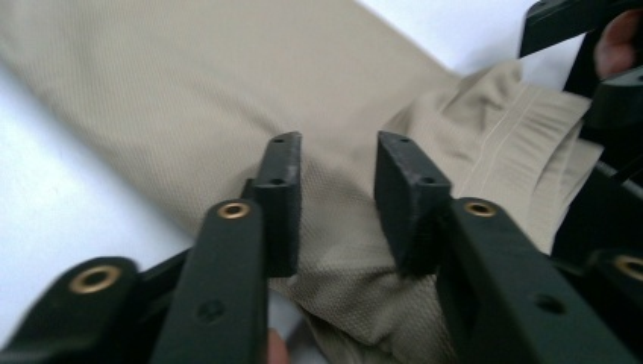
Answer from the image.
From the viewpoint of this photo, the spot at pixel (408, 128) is 126 millimeters away.
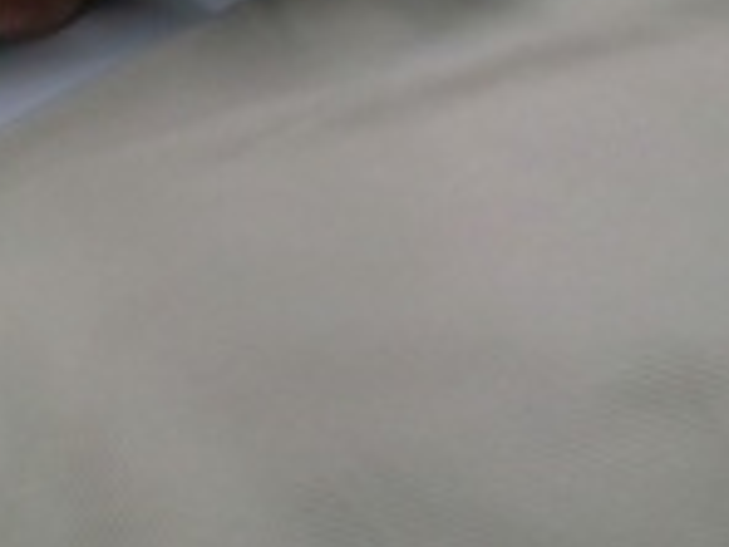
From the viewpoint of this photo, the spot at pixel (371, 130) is 211 millimeters away.
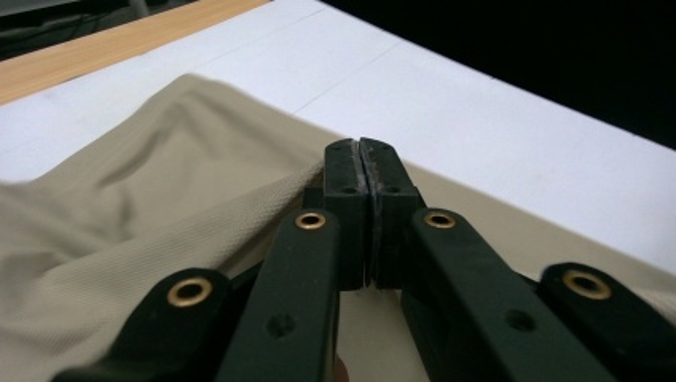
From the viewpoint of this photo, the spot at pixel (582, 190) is 256 millimeters away.
